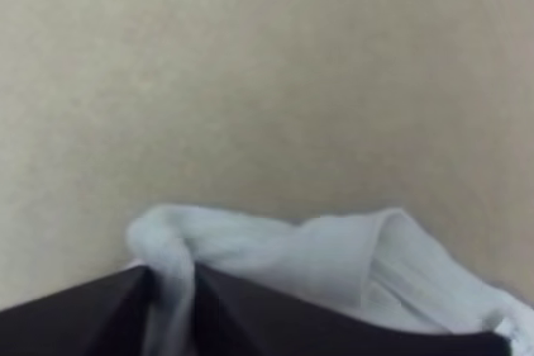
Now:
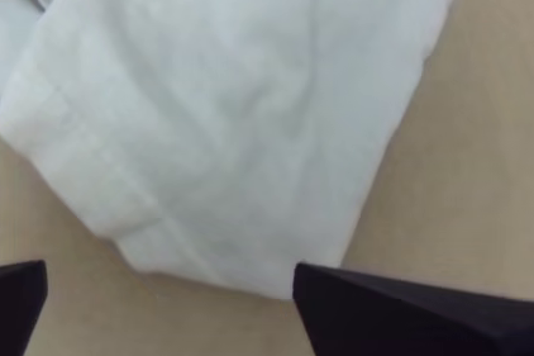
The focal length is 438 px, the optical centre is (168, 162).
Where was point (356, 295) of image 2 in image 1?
on the gripper
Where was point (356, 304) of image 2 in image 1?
on the gripper
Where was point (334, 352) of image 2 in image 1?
on the gripper
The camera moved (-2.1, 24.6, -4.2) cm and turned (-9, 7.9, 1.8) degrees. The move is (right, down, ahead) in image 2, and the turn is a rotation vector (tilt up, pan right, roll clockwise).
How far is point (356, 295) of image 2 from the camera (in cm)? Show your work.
In image 1: it moves with the camera, so can't triangulate
Estimated depth ≈ 8.0 cm
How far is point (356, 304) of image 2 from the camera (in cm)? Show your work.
In image 1: it moves with the camera, so can't triangulate
Estimated depth ≈ 7.9 cm
